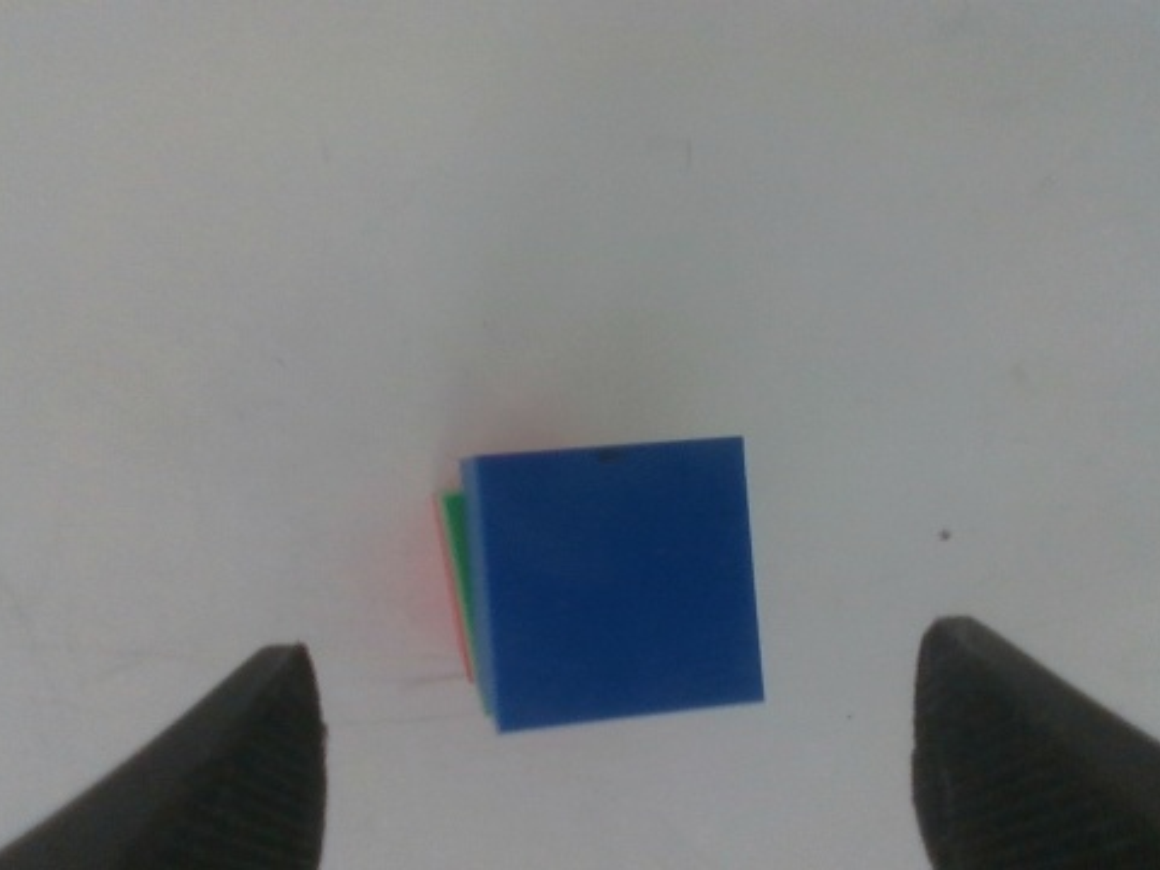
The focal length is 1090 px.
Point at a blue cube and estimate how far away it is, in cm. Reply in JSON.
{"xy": [612, 576], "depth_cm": 20.0}
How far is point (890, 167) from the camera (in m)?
0.38
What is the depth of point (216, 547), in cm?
31.9
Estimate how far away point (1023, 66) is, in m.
0.39
